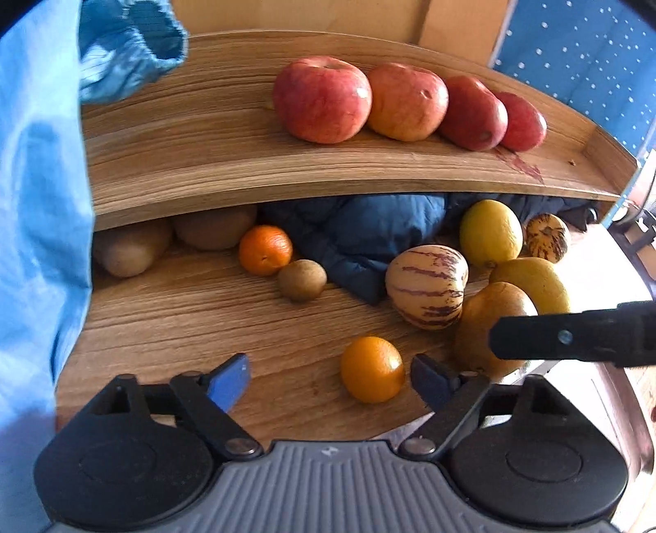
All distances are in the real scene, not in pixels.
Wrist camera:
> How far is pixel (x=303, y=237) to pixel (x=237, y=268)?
4.8 cm.
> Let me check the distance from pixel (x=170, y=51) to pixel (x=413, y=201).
18.6 cm.
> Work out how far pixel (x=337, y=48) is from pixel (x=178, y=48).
11.7 cm.
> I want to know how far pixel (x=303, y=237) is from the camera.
19.6 cm.
